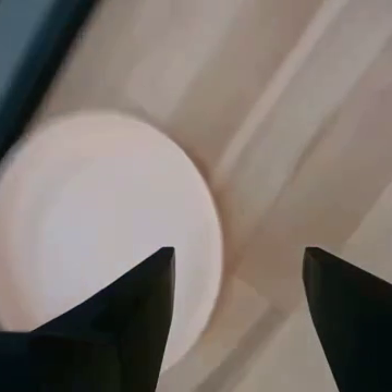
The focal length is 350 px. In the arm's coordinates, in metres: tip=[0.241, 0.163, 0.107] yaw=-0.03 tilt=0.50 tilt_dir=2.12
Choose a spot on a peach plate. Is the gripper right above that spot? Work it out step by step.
Peach plate: pixel (95, 218)
Going straight down, the gripper lands at: (277, 241)
Error right in the picture ≈ -0.135 m
Error up in the picture ≈ 0.017 m
Picture right, in the arm's axes = (cos(yaw), sin(yaw)) = (cos(-0.03), sin(-0.03)) = (1.000, -0.030)
Picture up, in the arm's axes = (-sin(yaw), cos(yaw)) = (0.030, 1.000)
Move = error right × picture right + error up × picture up = -0.135 × (1.000, -0.030) + 0.017 × (0.030, 1.000) = (-0.134, 0.021) m
Target = tip + move = (0.241, 0.163) + (-0.134, 0.021) = (0.107, 0.184) m
Length of the move = √((-0.134)² + 0.021²) = 0.136 m
Lined up (within 0.02 m)? 0.136 ≥ 0.02, so no
